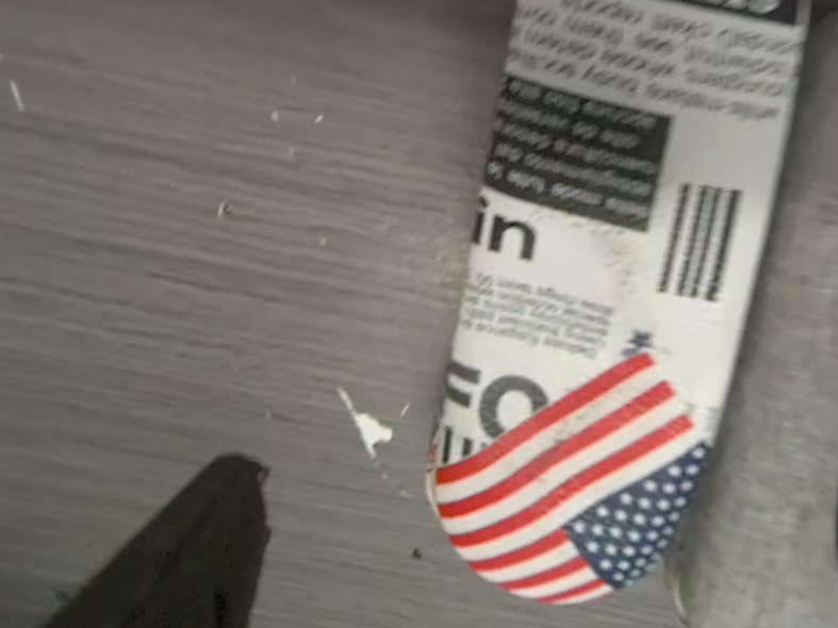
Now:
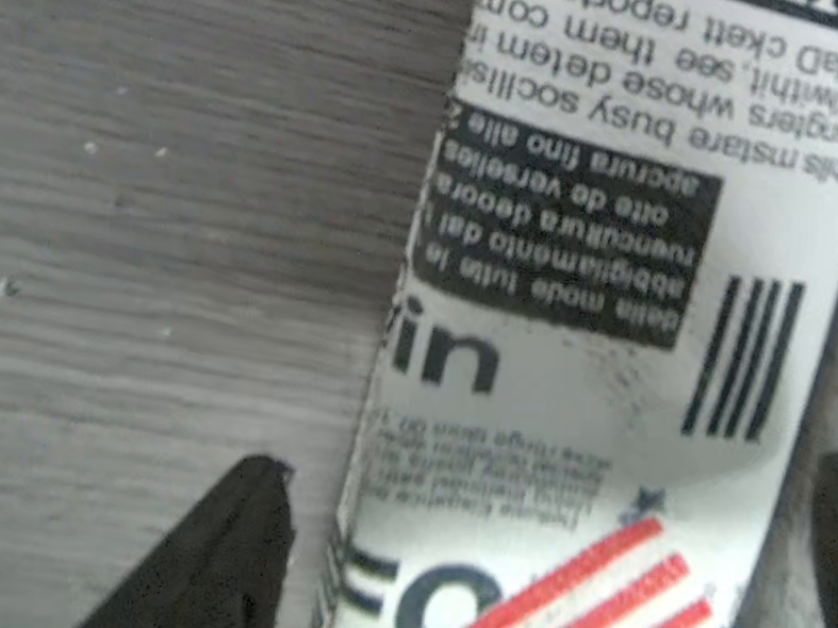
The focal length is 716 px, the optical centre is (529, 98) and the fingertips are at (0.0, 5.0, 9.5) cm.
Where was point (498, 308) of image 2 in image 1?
[532, 201]
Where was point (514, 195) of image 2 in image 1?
[540, 129]
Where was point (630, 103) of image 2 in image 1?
[607, 70]
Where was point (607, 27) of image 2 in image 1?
[591, 22]
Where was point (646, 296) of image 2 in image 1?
[626, 195]
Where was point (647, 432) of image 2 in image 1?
[636, 289]
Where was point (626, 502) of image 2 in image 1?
[627, 340]
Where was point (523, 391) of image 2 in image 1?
[552, 258]
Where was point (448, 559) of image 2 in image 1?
[511, 372]
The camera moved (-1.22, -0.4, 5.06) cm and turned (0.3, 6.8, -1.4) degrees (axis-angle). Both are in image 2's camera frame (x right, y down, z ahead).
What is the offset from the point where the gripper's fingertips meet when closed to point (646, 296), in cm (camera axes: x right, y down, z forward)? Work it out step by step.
In image 1: (626, 195)
Lens distortion: small
Without the rotation = (626, 195) rotated by (-0.3, -6.8, 1.4) degrees = (538, 199)
Disparity in x = 538 − 646 = -108 px
Pixels from centre = 538 − 529 = 9 px
Depth = (focal length × move right − pixels from centre × move ahead) / disparity = (716 × (-1.22) − 9 × 5.06) / (-108) = (-873.52 − 45.54) / (-108) = -919.06 / (-108) = 8.5 cm
Right of the camera ≈ 1.4 cm
Down from the camera ≈ 2.2 cm
Offset = (right, down, depth) − fingertips = (1.4, 2.2, 8.5) − (0.0, 5.0, 9.5) = (1.4, -2.8, -1.0) cm
Is that point where the fingertips would close? no
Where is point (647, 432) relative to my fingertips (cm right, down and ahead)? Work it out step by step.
In image 1: (636, 289)
Lens distortion: small
Without the rotation = (636, 289) rotated by (-0.3, -6.8, 1.4) degrees = (546, 293)
Disparity in y = 293 − 432 = -139 px
Pixels from centre = 293 − 98 = 195 px
Depth = (focal length × move down − pixels from centre × move ahead) / disparity = (716 × (-0.4) − 195 × 5.06) / (-139) = (-286.4 − 986.7) / (-139) = -1273.1 / (-139) = 9.2 cm
Right of the camera ≈ 1.5 cm
Down from the camera ≈ 4.0 cm
Offset = (right, down, depth) − fingertips = (1.5, 4.0, 9.2) − (0.0, 5.0, 9.5) = (1.5, -1.0, -0.3) cm
Is that point where the fingertips would close? maybe
